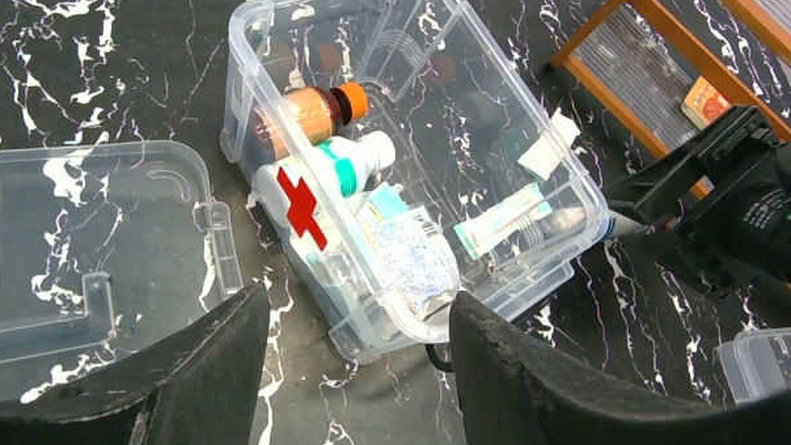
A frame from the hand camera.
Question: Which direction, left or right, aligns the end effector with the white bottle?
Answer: left

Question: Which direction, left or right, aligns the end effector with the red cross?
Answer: left

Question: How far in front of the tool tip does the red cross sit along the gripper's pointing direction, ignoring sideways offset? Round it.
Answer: about 13cm

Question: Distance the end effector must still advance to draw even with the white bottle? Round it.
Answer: about 19cm

